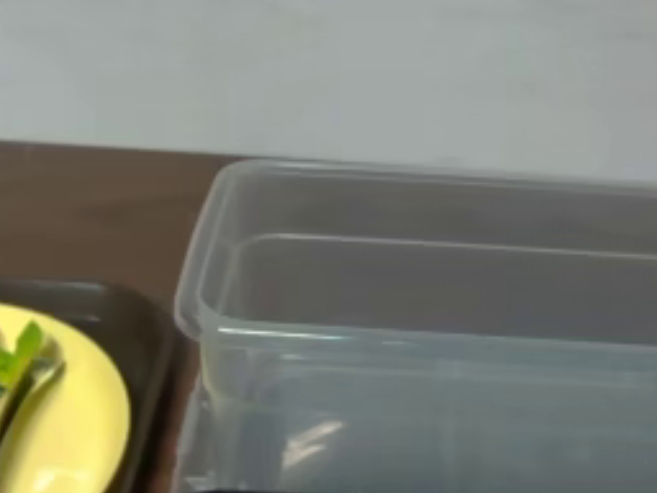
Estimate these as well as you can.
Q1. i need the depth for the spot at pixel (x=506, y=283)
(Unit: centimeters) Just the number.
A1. 37.5

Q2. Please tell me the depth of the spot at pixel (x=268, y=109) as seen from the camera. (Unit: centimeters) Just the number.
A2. 60.2

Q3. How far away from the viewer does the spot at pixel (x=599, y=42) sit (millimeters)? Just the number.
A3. 574

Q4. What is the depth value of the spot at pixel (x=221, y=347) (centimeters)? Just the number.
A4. 24.6

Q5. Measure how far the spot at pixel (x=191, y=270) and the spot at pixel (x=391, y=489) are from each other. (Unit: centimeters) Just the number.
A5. 10.0

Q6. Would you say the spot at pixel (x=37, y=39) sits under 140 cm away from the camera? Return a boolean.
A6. True

